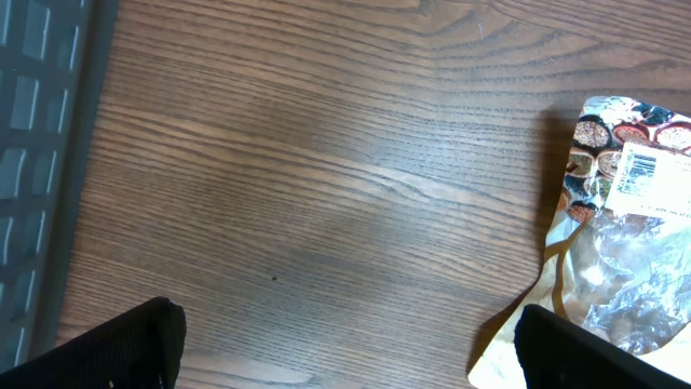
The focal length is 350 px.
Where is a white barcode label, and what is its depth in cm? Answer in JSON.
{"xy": [651, 185], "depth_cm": 20.7}
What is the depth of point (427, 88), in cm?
24.8
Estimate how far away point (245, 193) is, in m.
0.253
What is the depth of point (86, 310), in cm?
25.9
